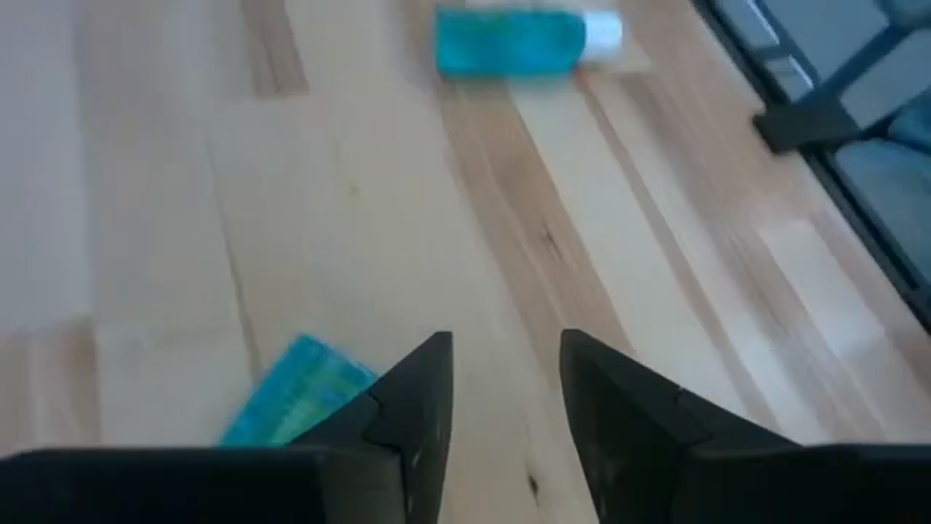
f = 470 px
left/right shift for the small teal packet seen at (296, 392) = left 6.4 centimeters
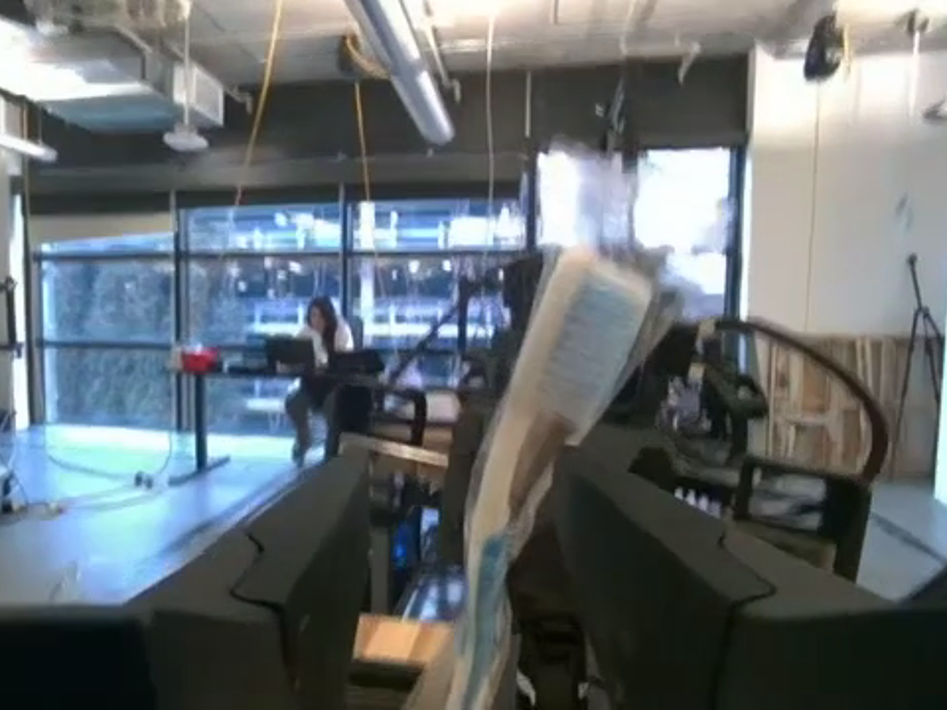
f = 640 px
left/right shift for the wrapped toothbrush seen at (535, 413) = right 1.2 centimeters
